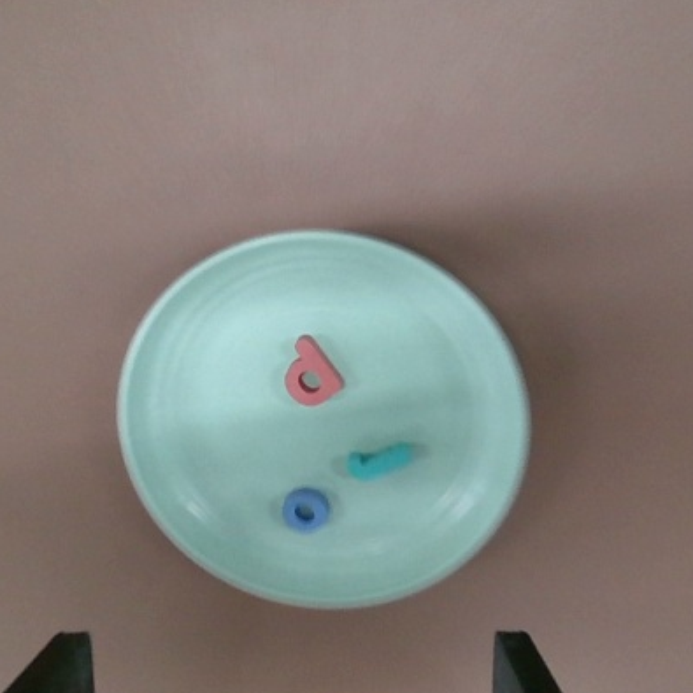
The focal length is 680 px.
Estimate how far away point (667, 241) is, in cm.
31.8
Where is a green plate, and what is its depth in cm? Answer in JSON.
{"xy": [218, 442], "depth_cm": 36.2}
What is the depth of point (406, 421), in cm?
35.2
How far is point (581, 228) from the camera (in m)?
0.319
